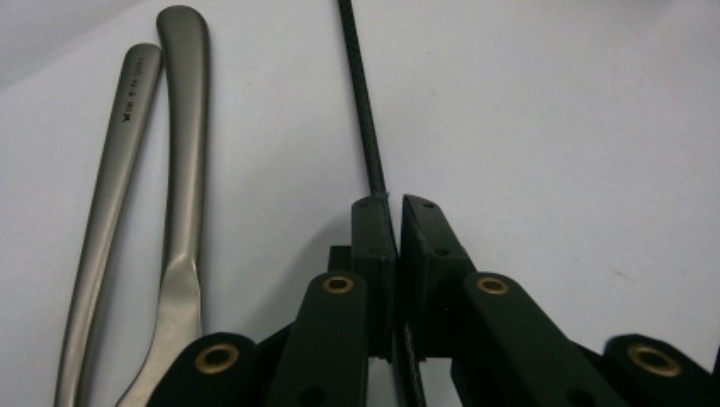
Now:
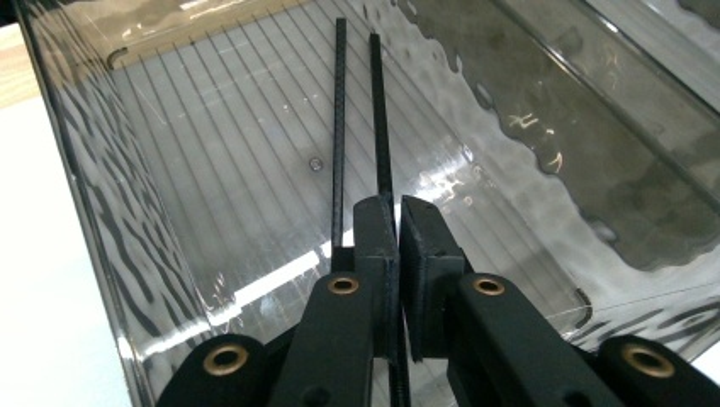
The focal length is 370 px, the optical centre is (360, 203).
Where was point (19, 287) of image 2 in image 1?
out of view
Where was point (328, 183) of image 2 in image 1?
out of view
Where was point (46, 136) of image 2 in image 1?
out of view
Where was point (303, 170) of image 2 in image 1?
out of view
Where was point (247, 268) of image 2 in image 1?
out of view
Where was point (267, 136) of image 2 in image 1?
out of view
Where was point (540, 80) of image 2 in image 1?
out of view
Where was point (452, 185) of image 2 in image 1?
out of view
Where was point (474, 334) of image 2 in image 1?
on the gripper
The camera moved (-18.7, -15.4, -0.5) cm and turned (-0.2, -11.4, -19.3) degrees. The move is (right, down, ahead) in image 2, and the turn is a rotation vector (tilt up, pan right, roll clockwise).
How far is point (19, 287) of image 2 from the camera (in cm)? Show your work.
Same point in image 1: out of view, so can't triangulate
Depth: about 16.3 cm
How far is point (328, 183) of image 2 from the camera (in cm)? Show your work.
Same point in image 1: out of view, so can't triangulate
Depth: about 18.7 cm
